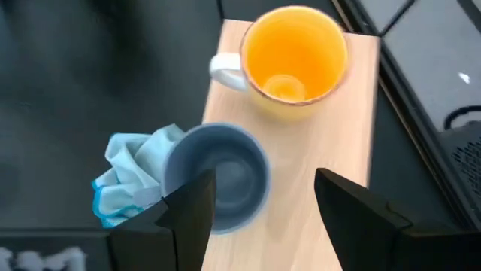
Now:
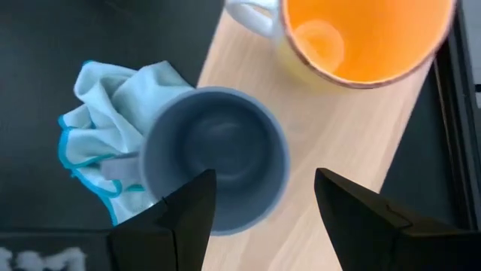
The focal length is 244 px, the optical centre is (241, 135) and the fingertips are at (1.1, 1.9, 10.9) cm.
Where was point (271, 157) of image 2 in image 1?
[264, 182]
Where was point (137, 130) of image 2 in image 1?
[155, 180]
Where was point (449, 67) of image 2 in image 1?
[392, 86]
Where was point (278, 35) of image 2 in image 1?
[246, 84]
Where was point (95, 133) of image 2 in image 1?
[121, 187]
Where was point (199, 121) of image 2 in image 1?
[202, 161]
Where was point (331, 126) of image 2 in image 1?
[310, 146]
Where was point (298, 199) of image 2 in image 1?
[298, 215]
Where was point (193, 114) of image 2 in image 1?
[196, 153]
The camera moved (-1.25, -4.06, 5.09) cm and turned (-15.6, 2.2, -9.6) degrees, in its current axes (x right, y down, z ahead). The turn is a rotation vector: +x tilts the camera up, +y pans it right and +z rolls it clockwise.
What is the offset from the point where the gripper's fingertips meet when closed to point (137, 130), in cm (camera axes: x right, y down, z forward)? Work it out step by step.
In image 1: (155, 180)
Lens distortion: small
Corrected for the turn = (155, 180) rotated by (15.6, -2.2, 9.6) degrees = (144, 98)
Disparity in y = 98 - 130 = -32 px
Pixels from centre = 98 - 135 = -37 px
Depth = (focal length * move down - pixels from centre * move ahead) / disparity = (244 * (-4.06) - (-37) * 5.09) / (-32) = (-990.64 - (-188.33)) / (-32) = -802.31 / (-32) = 25.1 cm
Right of the camera = (x - centre x) * depth / focal length = (137 - 241) * 25.1 / 244 = -10.7 cm
Down from the camera = (y - centre y) * depth / focal length = (130 - 135) * 25.1 / 244 = -0.5 cm
From the fingertips = (right, down, depth) - fingertips = (-10.7, -0.5, 25.1) - (1.1, 1.9, 10.9) = (-11.8, -2.4, 14.2) cm
Between the fingers? no
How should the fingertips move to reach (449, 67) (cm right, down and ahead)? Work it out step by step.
In image 1: (392, 86)
Lens distortion: small
Corrected for the turn = (392, 86) rotated by (15.6, -2.2, 9.6) degrees = (403, 42)
Disparity in x = 403 - 449 = -46 px
Pixels from centre = 403 - 241 = 162 px
Depth = (focal length * move right - pixels from centre * move ahead) / disparity = (244 * (-1.25) - 162 * 5.09) / (-46) = (-305 - 824.58) / (-46) = -1129.58 / (-46) = 24.6 cm
Right of the camera ~ 21.2 cm
Down from the camera ~ -7.0 cm
From the fingertips = (right, down, depth) - fingertips = (21.2, -7.0, 24.6) - (1.1, 1.9, 10.9) = (20.1, -8.9, 13.7) cm
Between the fingers? no
